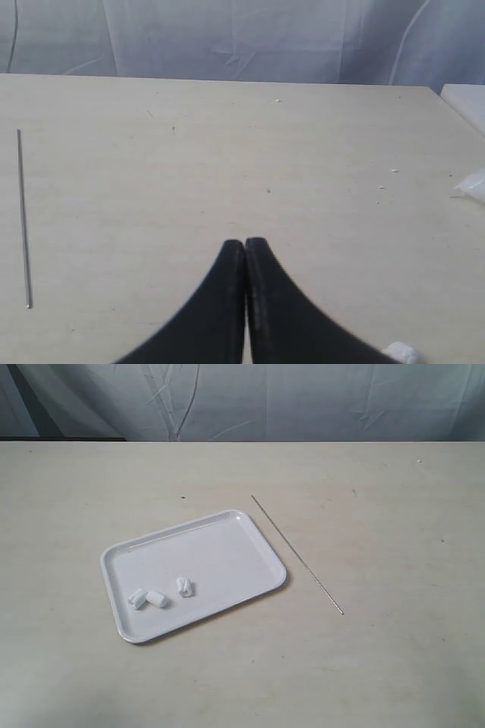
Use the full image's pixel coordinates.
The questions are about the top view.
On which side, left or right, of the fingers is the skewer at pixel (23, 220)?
Left
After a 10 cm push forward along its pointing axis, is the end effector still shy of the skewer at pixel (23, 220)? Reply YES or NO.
YES
